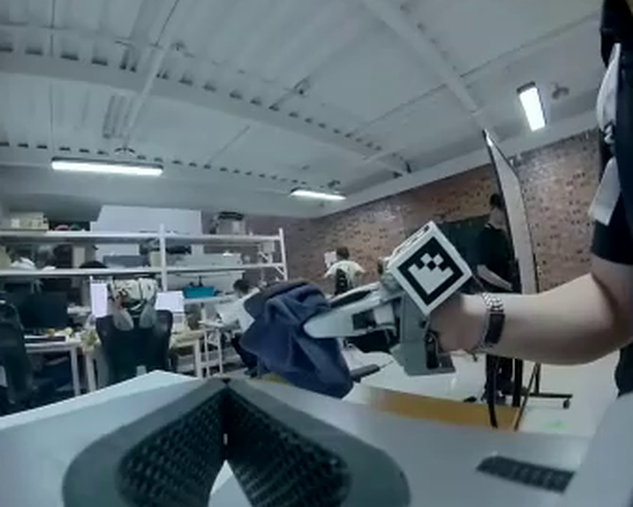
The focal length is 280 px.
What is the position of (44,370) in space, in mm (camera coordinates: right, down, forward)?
(-2051, 994, 1466)

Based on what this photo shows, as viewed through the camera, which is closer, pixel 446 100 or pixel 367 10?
pixel 367 10

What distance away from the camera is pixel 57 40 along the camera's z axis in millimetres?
1091

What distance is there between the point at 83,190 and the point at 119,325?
8.331 feet

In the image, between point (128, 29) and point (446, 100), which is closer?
point (128, 29)

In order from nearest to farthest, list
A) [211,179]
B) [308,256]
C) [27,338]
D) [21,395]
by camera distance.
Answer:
[21,395] → [27,338] → [211,179] → [308,256]

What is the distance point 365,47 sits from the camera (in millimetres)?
2086

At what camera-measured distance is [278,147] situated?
361.0 centimetres

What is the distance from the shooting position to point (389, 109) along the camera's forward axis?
3.136 meters

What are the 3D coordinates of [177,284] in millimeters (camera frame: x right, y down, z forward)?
(-1998, 475, 3792)

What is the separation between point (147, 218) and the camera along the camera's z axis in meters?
3.790

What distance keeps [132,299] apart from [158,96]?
160.8 cm

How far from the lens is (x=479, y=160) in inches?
165.76

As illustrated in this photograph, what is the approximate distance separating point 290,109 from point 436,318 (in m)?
2.958

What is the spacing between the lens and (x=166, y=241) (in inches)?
126.38

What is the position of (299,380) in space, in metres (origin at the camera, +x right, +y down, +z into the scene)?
(-0.015, 0.155, 0.337)

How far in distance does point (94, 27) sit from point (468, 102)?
343.0 centimetres

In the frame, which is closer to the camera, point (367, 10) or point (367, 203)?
point (367, 10)

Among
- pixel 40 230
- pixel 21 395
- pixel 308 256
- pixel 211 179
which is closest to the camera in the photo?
pixel 21 395

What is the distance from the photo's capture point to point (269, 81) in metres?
2.286

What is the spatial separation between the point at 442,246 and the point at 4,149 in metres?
3.925

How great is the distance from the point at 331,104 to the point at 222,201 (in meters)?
2.277

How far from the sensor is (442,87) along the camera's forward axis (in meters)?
2.812
